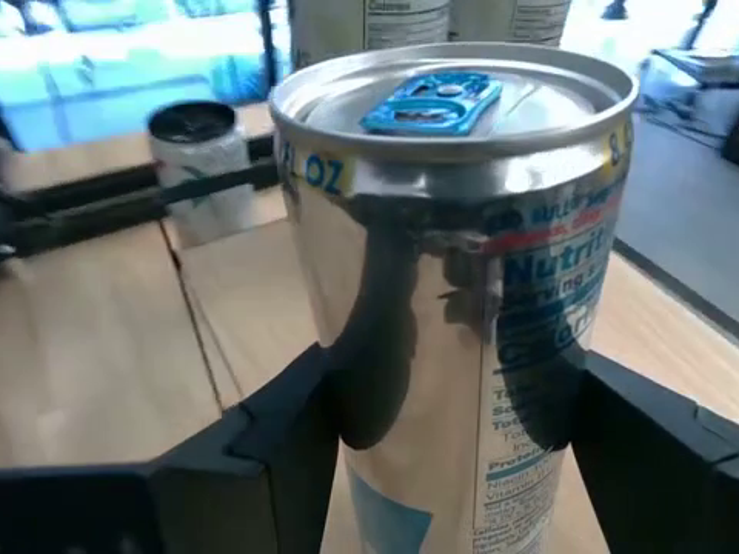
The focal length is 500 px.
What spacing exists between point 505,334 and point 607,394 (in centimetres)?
2.7

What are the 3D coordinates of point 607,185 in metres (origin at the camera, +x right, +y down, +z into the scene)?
(0.030, -0.012, 0.061)

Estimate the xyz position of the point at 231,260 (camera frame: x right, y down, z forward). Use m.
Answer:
(-0.064, -0.008, 0.241)

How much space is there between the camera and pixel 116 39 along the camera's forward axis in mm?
2939

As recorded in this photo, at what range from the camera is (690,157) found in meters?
2.33

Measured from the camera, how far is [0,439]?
0.34 metres

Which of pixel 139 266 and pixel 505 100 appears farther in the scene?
pixel 139 266

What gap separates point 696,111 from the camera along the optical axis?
2.65 meters

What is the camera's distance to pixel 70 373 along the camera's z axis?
1.215ft

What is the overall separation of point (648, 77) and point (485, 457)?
359.2 cm

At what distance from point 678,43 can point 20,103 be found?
3764mm

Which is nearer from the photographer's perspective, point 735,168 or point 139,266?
point 139,266

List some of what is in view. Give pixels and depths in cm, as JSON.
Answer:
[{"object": "silver-and-blue can", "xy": [451, 245], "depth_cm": 6.0}]

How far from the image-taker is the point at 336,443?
0.306ft

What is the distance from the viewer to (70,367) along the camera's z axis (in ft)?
1.23

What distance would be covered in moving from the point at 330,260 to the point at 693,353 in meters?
0.20

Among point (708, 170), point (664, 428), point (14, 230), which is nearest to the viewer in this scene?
point (664, 428)

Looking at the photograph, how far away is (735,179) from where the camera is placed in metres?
2.18
